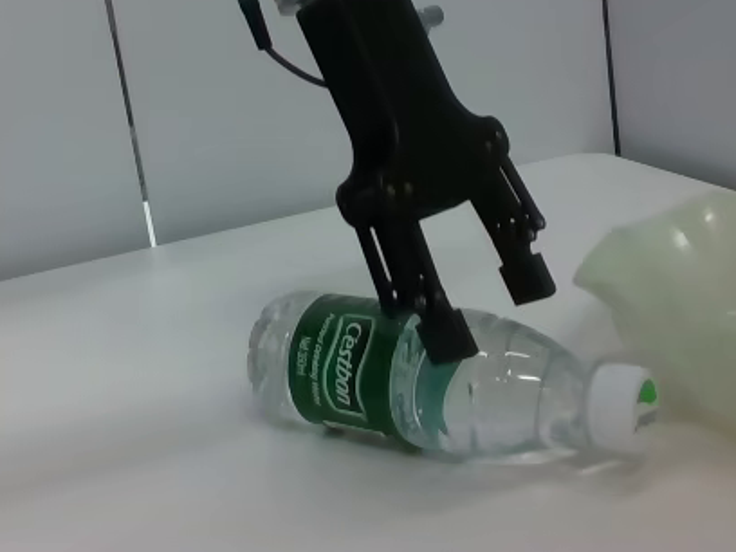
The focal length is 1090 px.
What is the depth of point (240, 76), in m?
0.861
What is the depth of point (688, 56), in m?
0.828
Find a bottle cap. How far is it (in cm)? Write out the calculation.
Location: (621, 394)
Opposite edges: (617, 453), (626, 365)
Apparent size = √((626 − 617)² + (453 − 365)²) = 88 px
True size ≈ 3.3 cm
Depth = focal length × true size ÷ apparent size = 1090 × 3.3 ÷ 88 = 40.9 cm
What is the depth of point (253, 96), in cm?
86.6
